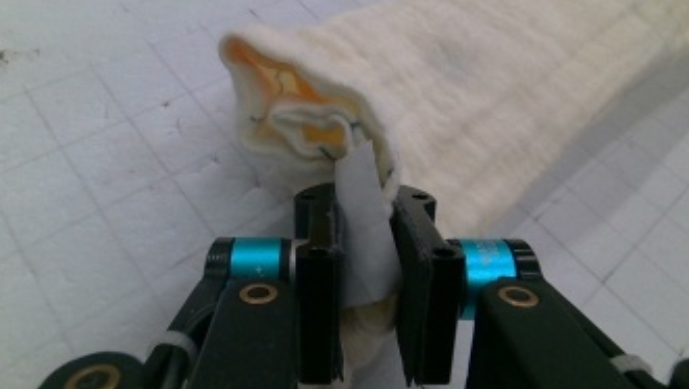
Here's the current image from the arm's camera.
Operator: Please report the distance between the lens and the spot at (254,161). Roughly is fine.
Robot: 5 inches
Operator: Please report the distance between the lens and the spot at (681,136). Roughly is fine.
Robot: 7 inches
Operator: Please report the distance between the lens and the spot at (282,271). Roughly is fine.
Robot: 3 inches
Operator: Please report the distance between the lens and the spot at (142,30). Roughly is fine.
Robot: 6 inches
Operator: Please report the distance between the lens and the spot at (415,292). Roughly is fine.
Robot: 3 inches
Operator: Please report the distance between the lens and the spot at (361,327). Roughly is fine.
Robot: 3 inches
